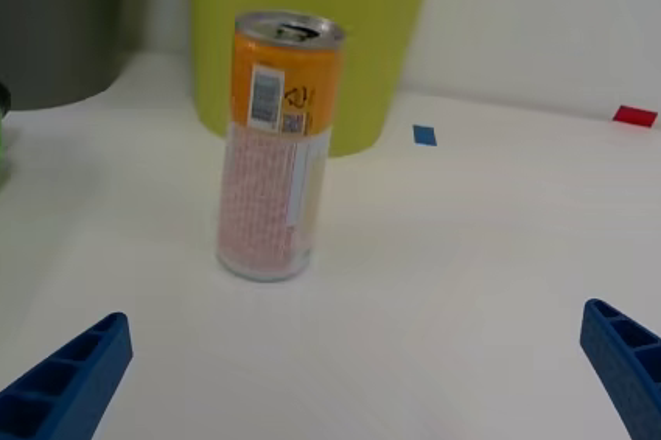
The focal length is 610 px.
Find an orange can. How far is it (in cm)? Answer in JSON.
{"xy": [285, 81], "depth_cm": 26.9}
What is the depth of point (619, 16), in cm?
58.5
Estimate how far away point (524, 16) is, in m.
0.583
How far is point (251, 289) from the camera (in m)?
0.318
